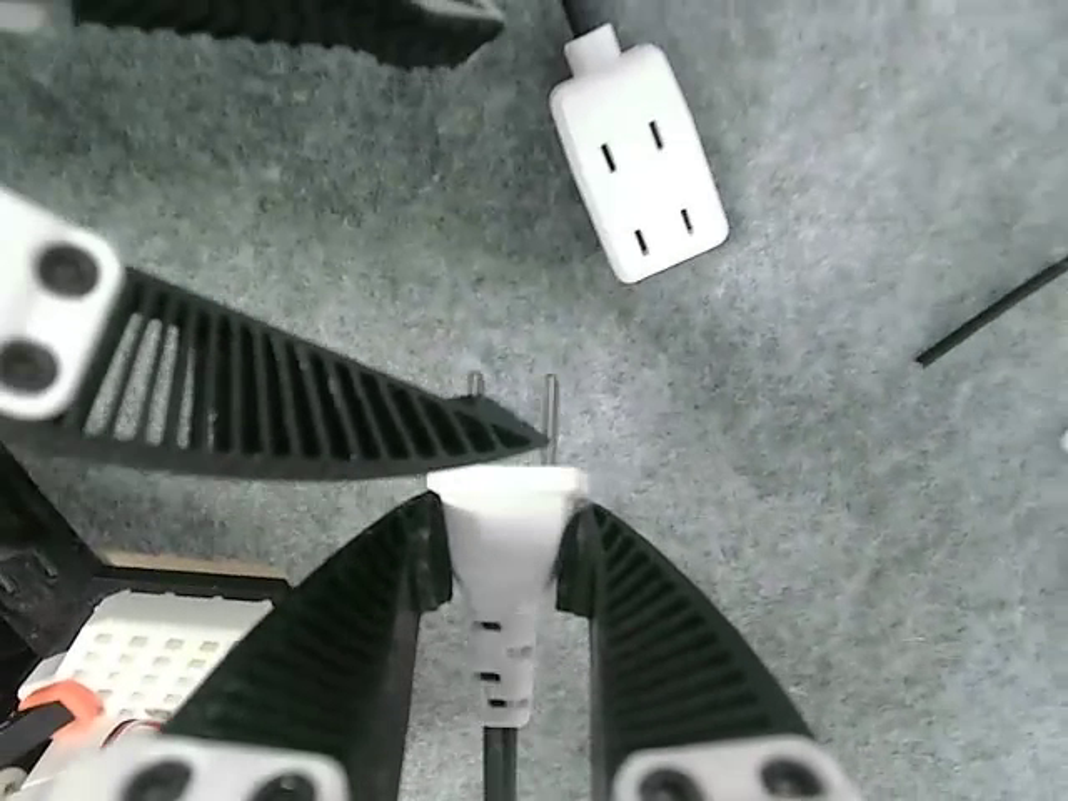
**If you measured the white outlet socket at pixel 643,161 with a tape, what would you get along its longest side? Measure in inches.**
2.2 inches

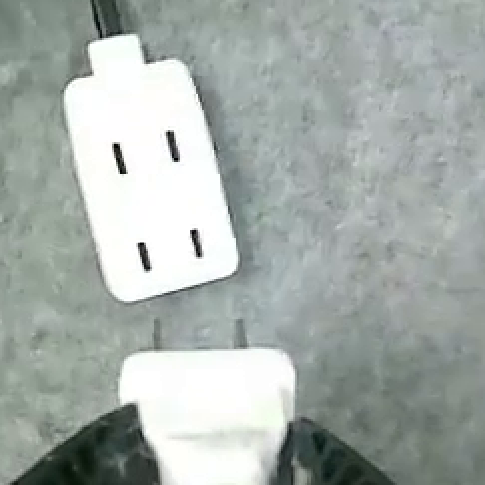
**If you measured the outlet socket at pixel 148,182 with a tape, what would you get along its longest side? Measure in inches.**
2.2 inches

